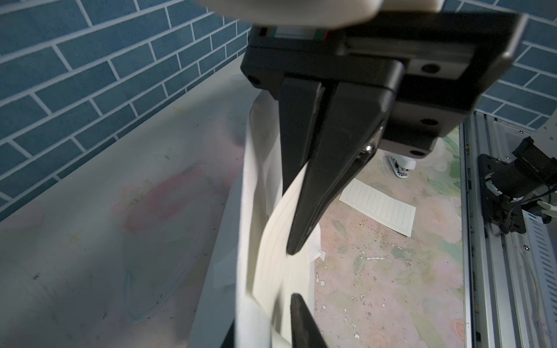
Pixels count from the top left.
i need the depth for the stapler seen at (401, 167)
(Unit: cm) Return JSON. -> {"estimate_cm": 44.0}
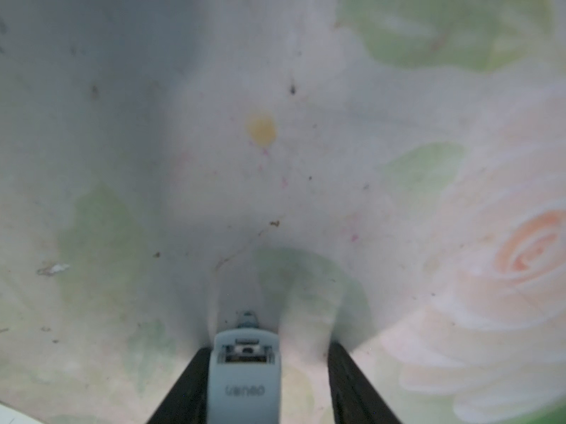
i need the depth for the small white stapler seen at (244, 378)
(Unit: cm) Return JSON. -> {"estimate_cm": 6.9}
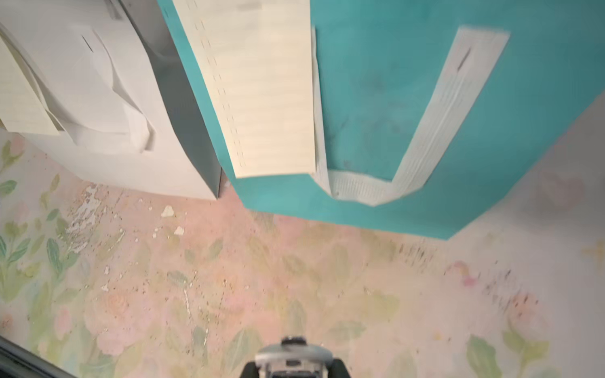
i need the depth for the stapler seen at (291, 353)
(Unit: cm) Return JSON. -> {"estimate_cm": 6.9}
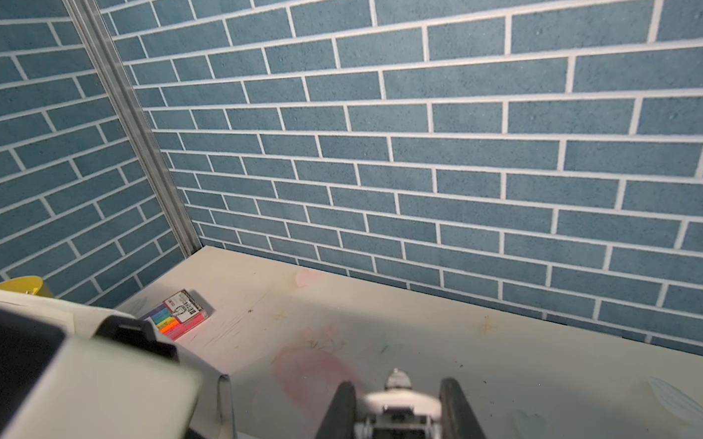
i need the depth for the marker pack seen at (181, 313)
(Unit: cm) Return JSON. -> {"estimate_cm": 62.8}
